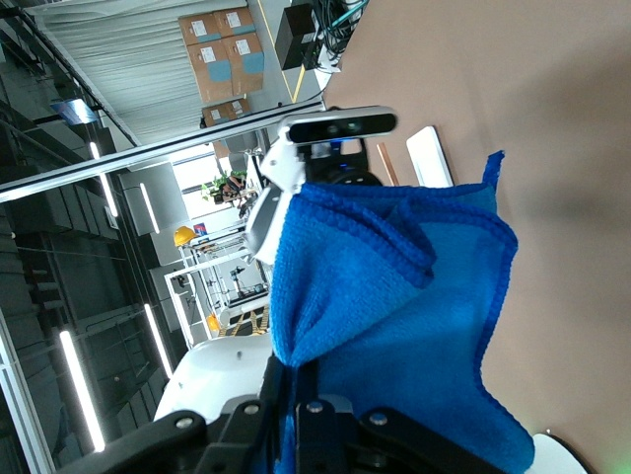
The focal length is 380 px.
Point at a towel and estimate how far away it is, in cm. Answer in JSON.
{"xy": [390, 276], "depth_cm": 13.8}
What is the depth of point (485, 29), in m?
0.551
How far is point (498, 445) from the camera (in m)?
0.152
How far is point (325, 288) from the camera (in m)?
0.143
